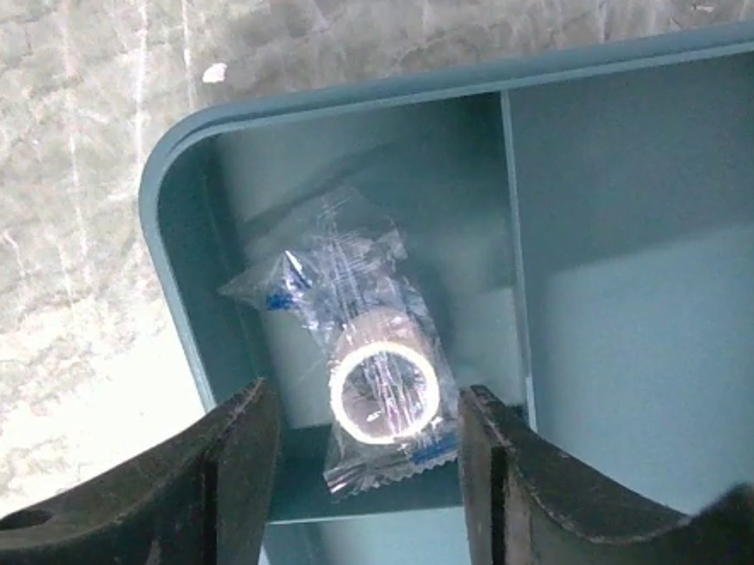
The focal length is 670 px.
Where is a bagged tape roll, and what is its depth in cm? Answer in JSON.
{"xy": [386, 390], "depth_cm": 16.7}
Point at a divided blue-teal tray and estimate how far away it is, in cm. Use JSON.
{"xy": [655, 227], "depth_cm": 16.4}
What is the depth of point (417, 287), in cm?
17.4
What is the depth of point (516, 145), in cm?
15.6
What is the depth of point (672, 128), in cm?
15.3
